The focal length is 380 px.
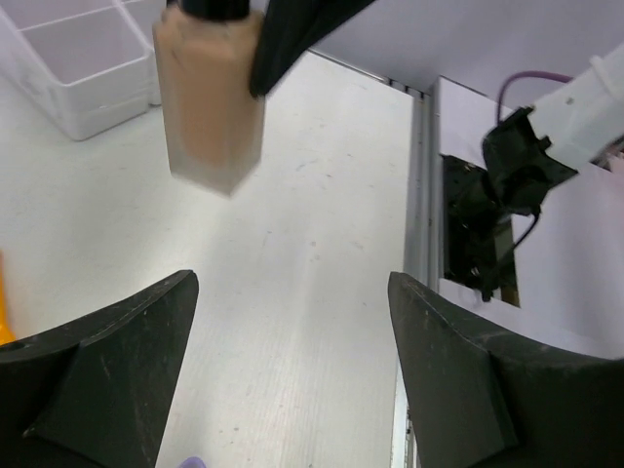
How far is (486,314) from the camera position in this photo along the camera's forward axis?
430mm

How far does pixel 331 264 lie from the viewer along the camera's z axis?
1.320 ft

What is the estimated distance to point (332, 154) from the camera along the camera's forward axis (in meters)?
0.48

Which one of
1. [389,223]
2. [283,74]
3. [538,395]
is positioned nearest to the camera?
[538,395]

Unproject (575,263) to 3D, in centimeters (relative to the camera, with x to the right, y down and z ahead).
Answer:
(37.5, 3.6, 52.4)

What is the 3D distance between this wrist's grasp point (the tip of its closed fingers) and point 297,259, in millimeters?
244

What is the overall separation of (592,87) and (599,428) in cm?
37.7

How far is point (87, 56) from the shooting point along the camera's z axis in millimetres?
373

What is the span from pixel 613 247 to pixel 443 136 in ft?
1.00

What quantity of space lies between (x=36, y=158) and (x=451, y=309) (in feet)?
1.33

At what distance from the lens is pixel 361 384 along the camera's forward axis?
34.8 cm

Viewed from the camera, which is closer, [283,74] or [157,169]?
[283,74]

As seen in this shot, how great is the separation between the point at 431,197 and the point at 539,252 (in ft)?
0.55

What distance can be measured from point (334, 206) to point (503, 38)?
0.40 m

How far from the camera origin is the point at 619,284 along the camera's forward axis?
1.736 feet

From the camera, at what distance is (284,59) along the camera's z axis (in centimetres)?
15.3

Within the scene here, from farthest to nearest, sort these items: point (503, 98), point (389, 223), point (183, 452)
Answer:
point (503, 98) → point (389, 223) → point (183, 452)

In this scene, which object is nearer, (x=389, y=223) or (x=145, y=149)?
(x=145, y=149)

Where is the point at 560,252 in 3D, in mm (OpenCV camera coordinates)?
(354, 20, 526)

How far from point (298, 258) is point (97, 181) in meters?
0.21

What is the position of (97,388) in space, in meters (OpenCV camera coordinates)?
(-0.044, 0.032, 0.081)

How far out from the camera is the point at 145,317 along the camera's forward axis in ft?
0.34

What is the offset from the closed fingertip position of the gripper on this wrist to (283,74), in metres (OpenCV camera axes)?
(-0.004, -0.084, 0.008)

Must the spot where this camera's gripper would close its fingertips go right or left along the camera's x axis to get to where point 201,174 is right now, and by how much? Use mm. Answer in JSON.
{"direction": "left", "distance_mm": 45}

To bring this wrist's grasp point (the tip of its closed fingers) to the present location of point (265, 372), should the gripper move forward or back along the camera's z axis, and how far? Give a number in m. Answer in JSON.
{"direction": "forward", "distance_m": 0.179}

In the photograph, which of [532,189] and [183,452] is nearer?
[183,452]

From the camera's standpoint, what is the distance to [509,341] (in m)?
0.08
